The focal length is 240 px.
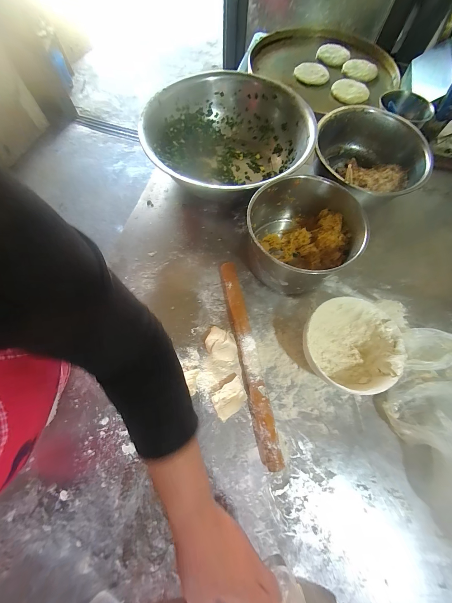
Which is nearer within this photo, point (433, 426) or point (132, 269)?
point (433, 426)

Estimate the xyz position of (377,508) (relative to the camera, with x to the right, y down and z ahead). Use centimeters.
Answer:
(23.6, 32.1, 37.1)

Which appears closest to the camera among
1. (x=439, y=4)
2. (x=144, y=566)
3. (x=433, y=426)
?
(x=144, y=566)

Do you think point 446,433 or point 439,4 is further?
point 439,4

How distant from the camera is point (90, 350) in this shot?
263 mm

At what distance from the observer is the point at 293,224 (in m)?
0.57

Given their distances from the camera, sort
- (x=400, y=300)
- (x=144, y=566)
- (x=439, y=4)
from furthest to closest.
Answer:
(x=439, y=4) → (x=400, y=300) → (x=144, y=566)

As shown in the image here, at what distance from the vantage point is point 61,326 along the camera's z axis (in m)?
0.25

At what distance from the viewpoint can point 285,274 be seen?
17.32 inches

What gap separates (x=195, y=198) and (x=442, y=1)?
124.9 centimetres

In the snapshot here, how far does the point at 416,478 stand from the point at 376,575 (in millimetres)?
147

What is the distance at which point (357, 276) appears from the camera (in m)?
0.52

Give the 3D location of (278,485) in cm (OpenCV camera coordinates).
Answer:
(8.4, 29.4, 38.1)

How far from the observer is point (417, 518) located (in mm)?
367

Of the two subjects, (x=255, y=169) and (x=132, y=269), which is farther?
(x=255, y=169)

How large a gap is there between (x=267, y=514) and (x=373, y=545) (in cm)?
16.0

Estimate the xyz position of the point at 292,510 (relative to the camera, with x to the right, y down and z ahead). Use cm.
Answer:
(10.4, 32.3, 37.0)

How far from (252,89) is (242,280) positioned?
0.50 m

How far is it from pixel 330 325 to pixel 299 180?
286 mm

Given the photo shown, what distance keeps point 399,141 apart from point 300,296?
0.47m

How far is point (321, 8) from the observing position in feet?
3.07

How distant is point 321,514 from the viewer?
0.37 m

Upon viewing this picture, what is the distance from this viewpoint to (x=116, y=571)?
0.34 m
